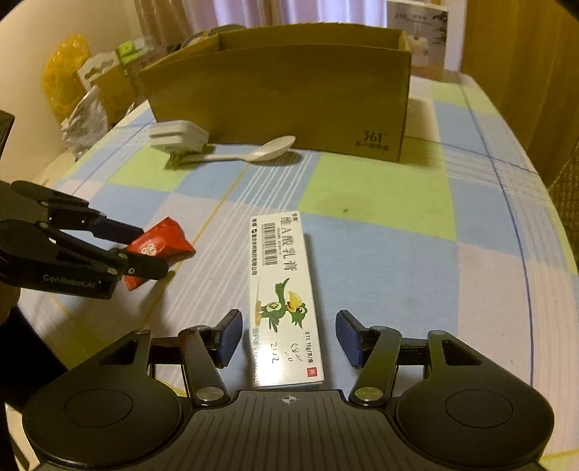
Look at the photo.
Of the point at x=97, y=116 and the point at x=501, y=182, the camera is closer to the point at x=501, y=182.
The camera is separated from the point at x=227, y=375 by 0.158m.
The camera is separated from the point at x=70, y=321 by 0.188m.
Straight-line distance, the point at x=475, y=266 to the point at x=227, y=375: 0.206m.
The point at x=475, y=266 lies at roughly 0.185m from the camera.
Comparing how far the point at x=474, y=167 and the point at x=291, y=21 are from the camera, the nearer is the point at x=474, y=167.
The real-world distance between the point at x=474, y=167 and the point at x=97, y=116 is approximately 1.380m.
